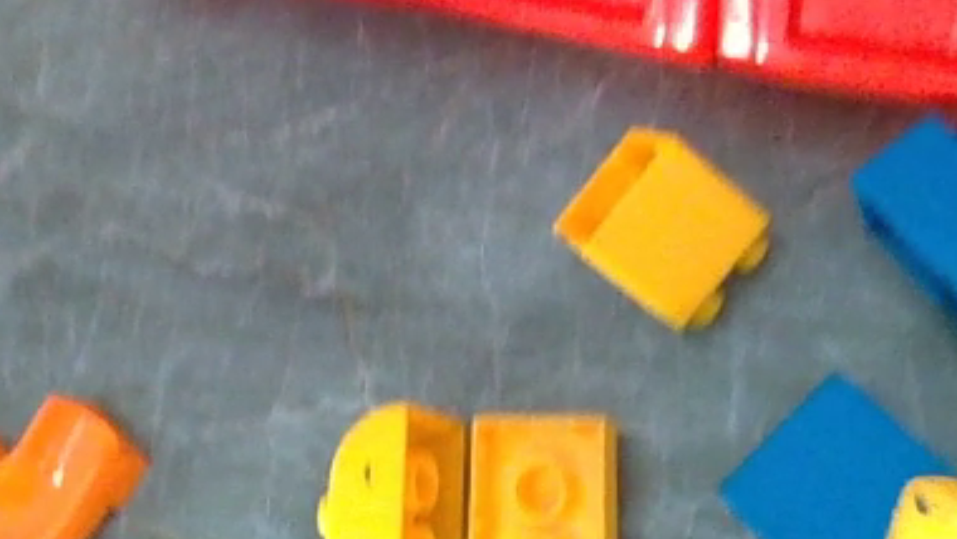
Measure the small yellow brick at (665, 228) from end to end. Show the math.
Real size: about 3.3 cm
Edge pixels: (618, 286), (716, 168)
Apparent size = sqrt((716 - 618)^2 + (286 - 168)^2) = 153 px
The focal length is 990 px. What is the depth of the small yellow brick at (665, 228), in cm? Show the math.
Distance = focal length * real size / apparent size = 990 * 3.3 / 153 = 21.4 cm
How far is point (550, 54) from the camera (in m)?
0.27
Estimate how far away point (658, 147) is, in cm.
21.4
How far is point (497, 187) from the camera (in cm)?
26.4
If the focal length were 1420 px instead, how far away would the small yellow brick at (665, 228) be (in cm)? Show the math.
Distance = focal length * real size / apparent size = 1420 * 3.3 / 153 = 30.6 cm
